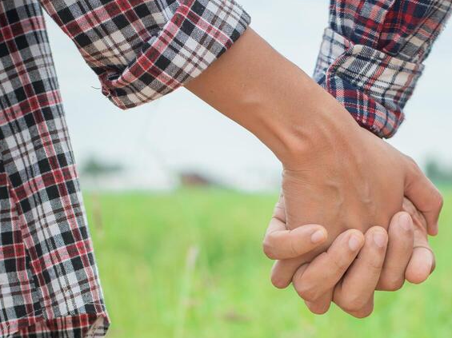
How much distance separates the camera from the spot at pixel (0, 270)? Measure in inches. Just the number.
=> 30.4
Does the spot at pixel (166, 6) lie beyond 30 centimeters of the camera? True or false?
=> True
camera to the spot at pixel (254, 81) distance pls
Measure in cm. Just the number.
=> 80.9
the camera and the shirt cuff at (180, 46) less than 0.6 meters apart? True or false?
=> False
